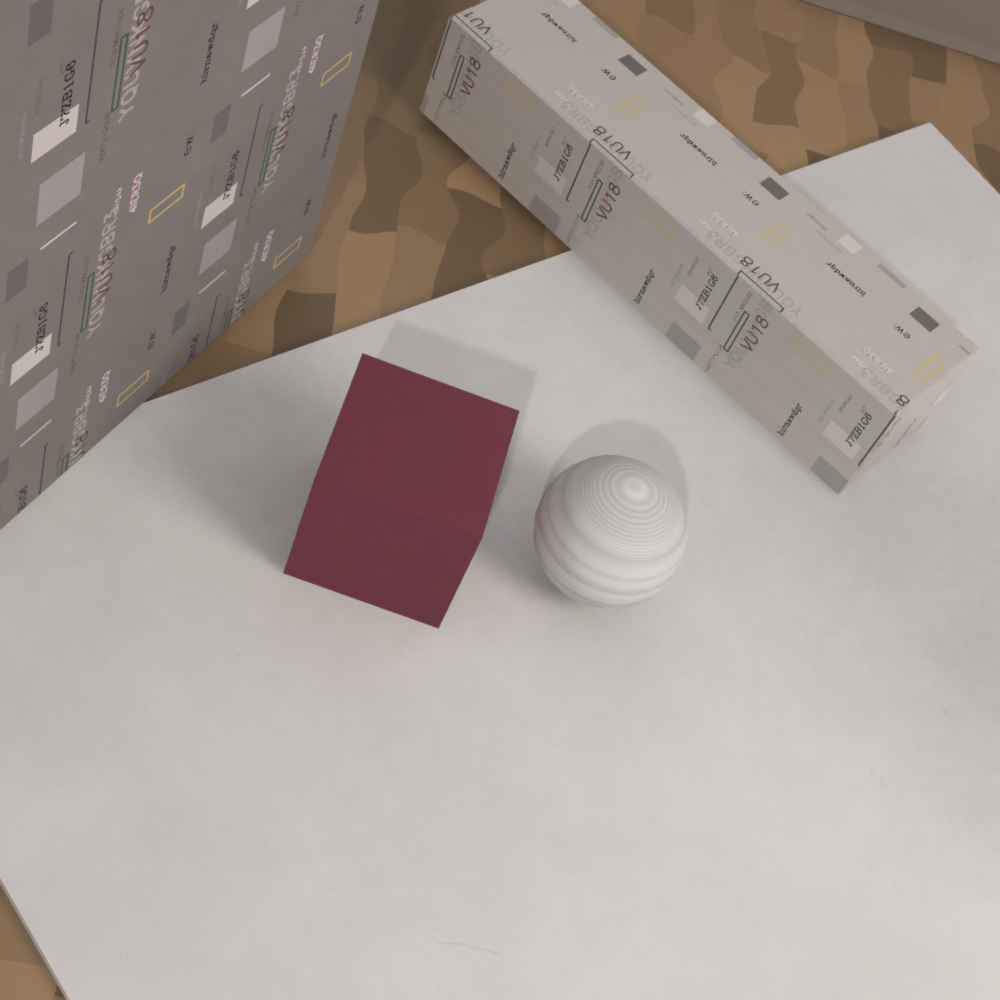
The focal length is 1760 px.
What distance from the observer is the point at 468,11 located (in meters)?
0.571

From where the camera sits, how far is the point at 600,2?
66.9 cm

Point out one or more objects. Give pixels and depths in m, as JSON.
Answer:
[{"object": "box", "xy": [695, 232], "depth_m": 0.540}]

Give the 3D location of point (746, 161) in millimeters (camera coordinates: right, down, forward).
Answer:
(79, -109, 567)

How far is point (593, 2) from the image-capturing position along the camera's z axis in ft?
2.190

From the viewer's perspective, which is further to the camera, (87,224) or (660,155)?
(660,155)

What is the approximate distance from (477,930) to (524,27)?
29.6cm

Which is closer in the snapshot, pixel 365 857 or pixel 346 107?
pixel 365 857

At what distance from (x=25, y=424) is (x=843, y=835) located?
0.242 meters

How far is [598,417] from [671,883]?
0.152 meters

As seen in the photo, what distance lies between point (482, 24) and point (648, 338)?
0.377ft

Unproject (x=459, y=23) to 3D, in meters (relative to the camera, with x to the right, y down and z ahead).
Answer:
(-0.013, -0.154, 0.567)

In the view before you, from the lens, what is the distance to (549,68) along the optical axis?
1.857 feet

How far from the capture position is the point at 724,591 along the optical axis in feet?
1.697

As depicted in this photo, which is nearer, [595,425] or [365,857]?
[365,857]

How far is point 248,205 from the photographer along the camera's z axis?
47.6cm

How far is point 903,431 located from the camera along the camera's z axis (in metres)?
0.555

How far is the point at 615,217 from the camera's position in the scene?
1.837ft
